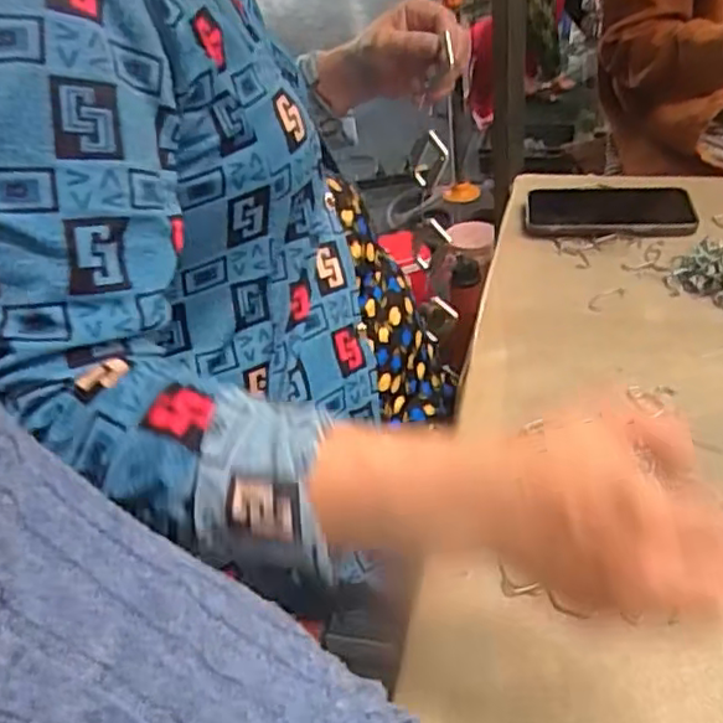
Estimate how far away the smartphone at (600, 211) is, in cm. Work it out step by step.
Edges: (523, 215), (696, 213)
Physical span across the view ≈ 17.2 cm
Span in pixels = sqrt((696 - 523)^2 + (215 - 213)^2) = 173 px
Focal length ≈ 750 px
Depth = focal length * physical span / span in pixels = 750 * 17.2 / 173 = 74.6 cm
